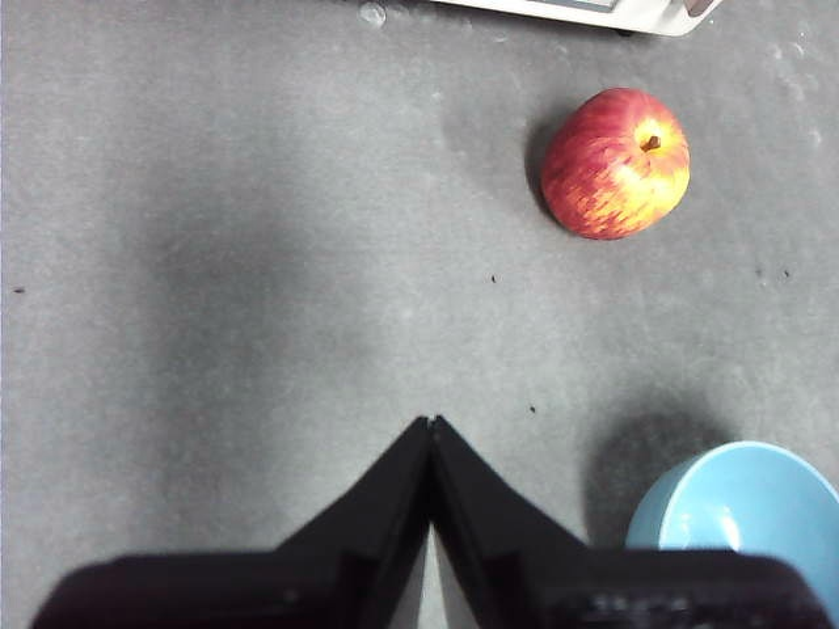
Input: Relative to the gripper, where exactly is the blue bowl located at (742,511): left/right, above/below, ahead/behind? Roughly is fine. Reply in plain English.
Output: Roughly 16 cm right, 14 cm down and 15 cm forward.
Input: To get my fingers lined up with the apple located at (616,161), which way and how far do I move sideways? Roughly is fine. Reply in plain English.
Output: Roughly 9 cm right for the apple located at (616,161).
Input: If the end effector travels 9 cm straight along where it's pointed, does it stop short of the apple located at (616,161)? Write 1 for yes and 0 for no.
Output: 1
Input: For alignment with the apple located at (616,161), how much vertical motion in the tool frame does the gripper need? Roughly is fine. Reply in plain English.
Output: Should be 4 cm up.
